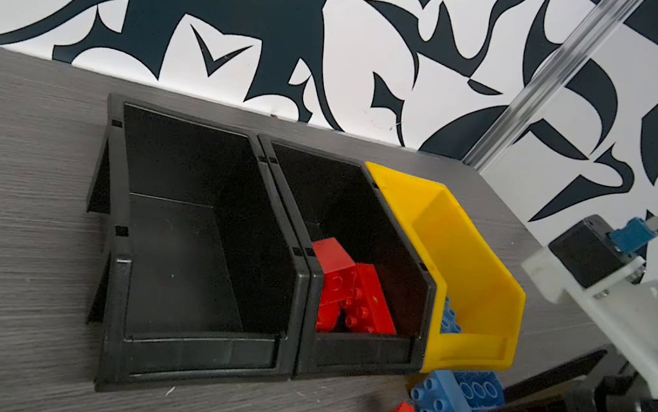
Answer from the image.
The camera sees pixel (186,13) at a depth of 0.496 m.
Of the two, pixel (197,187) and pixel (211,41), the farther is pixel (211,41).
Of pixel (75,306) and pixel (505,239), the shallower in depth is pixel (75,306).
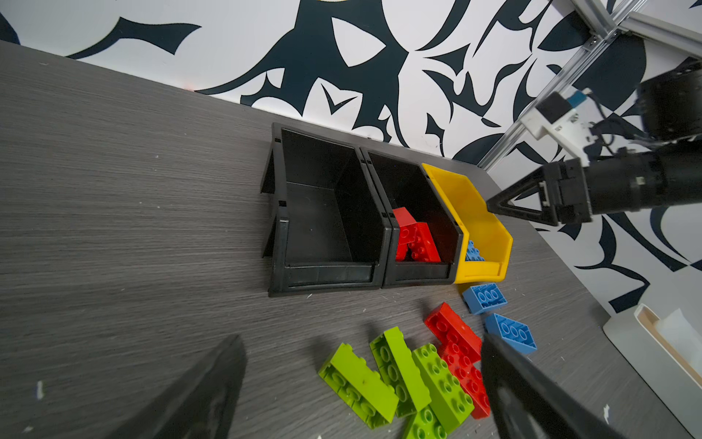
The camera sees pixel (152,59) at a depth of 0.394 m.
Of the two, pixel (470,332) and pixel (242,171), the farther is pixel (242,171).
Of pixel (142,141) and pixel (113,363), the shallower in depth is pixel (113,363).
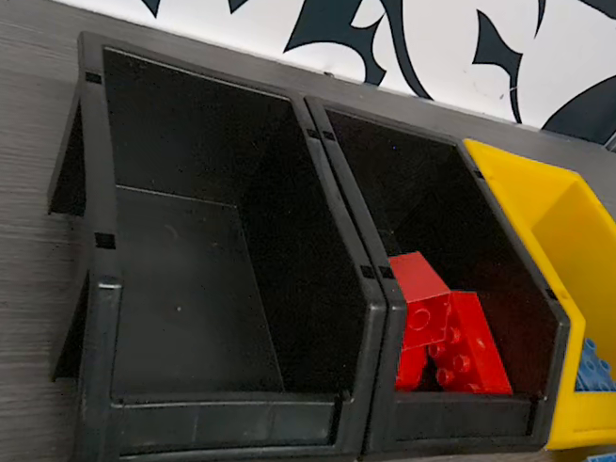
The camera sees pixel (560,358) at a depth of 0.321 m.
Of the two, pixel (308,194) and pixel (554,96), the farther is pixel (554,96).
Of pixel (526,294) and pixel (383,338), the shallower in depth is pixel (383,338).
